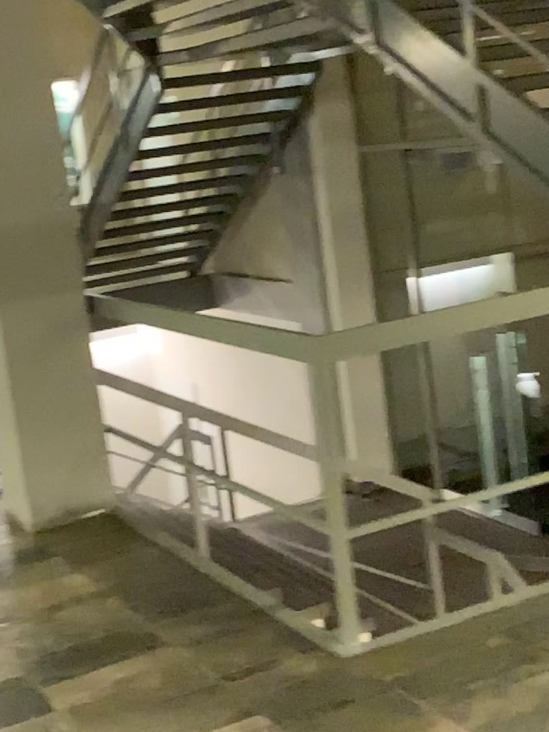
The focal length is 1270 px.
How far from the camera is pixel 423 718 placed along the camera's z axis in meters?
3.18

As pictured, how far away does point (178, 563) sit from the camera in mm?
4543

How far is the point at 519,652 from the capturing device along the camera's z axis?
3.48m

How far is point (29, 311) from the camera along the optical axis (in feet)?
16.0

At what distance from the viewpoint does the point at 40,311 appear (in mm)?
4921

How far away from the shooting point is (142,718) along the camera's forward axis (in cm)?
333

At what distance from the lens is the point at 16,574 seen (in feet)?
14.9

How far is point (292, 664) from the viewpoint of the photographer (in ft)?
11.7
